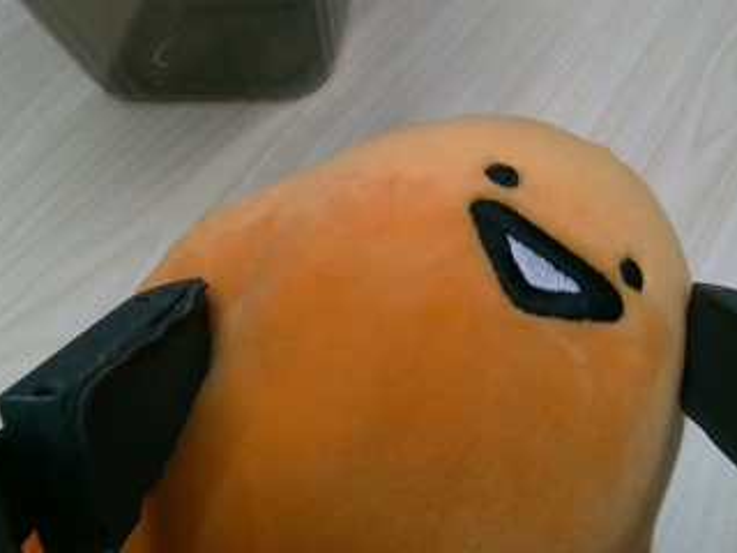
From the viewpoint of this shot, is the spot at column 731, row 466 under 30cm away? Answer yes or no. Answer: yes
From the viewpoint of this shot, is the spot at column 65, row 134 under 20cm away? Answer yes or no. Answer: no
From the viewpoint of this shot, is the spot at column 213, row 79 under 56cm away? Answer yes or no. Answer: yes
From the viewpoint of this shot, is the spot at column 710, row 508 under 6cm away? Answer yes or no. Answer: no
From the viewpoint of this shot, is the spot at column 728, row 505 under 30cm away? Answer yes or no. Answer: yes
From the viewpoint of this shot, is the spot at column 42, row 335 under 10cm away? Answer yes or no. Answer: no
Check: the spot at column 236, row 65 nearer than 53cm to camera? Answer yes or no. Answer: yes
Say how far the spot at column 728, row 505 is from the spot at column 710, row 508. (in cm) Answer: 0.6
